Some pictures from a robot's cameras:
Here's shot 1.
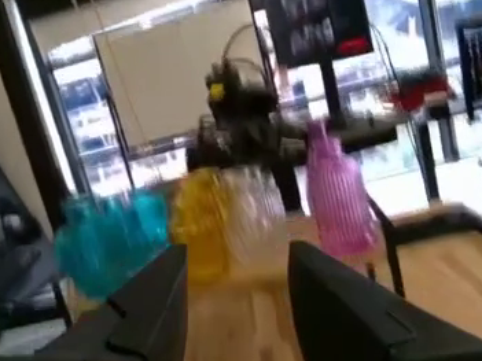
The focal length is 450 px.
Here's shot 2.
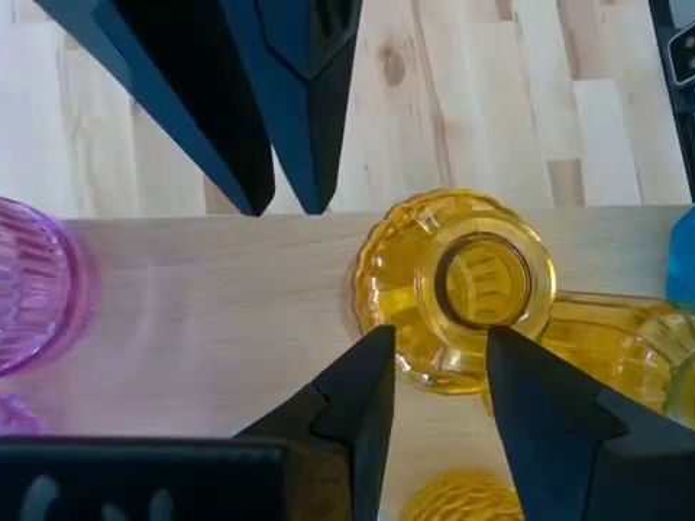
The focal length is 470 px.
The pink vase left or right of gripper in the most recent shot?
left

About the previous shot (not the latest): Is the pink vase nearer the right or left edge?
right

